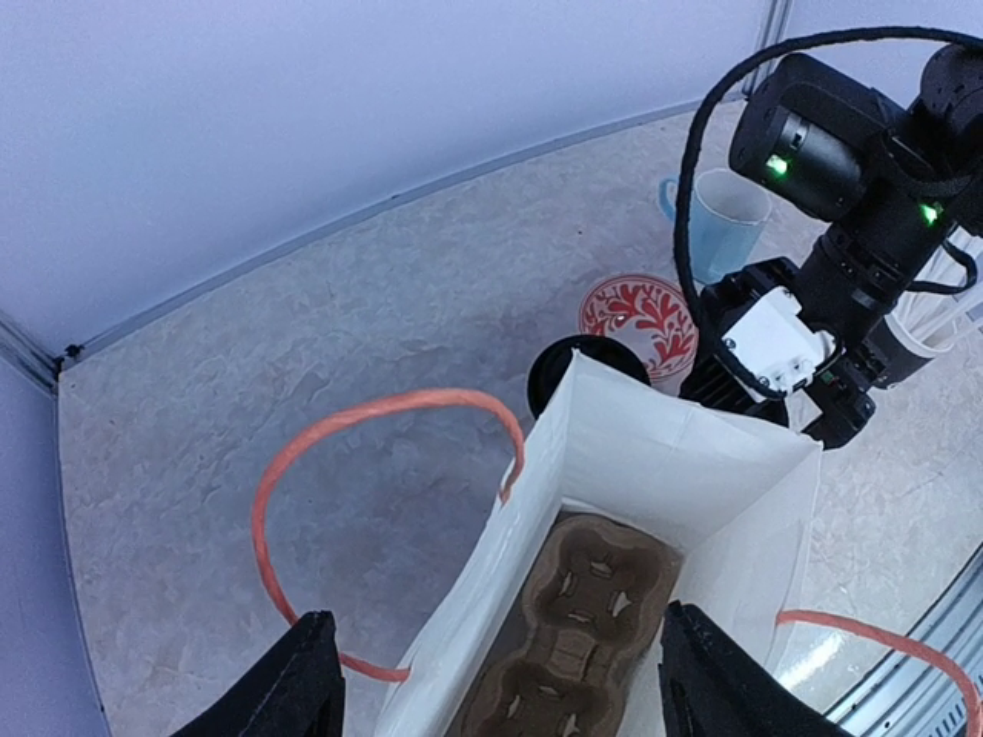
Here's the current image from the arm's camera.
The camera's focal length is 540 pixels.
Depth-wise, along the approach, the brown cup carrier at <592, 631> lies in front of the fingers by 19 centimetres.
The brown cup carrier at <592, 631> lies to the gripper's right.
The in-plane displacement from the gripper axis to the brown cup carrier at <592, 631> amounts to 8 centimetres right and 26 centimetres down.
